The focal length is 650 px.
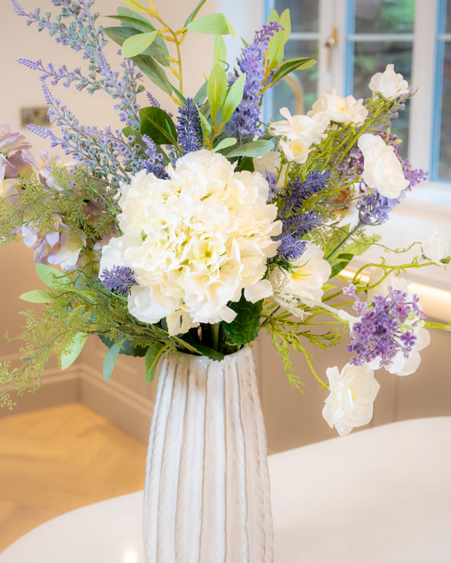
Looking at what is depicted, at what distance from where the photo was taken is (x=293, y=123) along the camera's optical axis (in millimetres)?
538

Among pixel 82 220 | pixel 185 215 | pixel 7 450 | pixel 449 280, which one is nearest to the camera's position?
pixel 185 215

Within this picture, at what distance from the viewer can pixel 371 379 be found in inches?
20.5

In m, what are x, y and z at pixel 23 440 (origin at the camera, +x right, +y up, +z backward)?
(-0.74, -0.58, -2.36)

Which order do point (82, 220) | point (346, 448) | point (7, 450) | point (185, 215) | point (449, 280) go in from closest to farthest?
point (185, 215)
point (82, 220)
point (346, 448)
point (449, 280)
point (7, 450)

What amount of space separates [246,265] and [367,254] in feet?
3.90

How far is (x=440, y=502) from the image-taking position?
2.77ft

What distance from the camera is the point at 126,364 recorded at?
2.40 meters

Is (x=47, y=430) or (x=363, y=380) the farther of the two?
(x=47, y=430)

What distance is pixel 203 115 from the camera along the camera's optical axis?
556mm

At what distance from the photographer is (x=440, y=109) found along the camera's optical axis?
2430 mm

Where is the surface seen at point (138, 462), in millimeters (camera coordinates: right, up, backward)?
(-304, -632, -2258)

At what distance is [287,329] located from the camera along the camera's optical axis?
155 cm

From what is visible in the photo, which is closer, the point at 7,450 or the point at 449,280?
the point at 449,280

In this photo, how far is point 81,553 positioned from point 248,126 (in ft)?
1.78

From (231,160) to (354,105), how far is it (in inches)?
4.7

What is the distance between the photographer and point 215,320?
48 centimetres

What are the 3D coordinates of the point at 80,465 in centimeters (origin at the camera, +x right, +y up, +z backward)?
(-50, -64, -224)

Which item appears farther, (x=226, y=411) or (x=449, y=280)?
(x=449, y=280)

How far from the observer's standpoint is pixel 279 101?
11.3 ft

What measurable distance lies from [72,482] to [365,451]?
141cm

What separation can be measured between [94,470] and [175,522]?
1.72 metres

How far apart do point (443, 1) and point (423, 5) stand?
0.07 metres
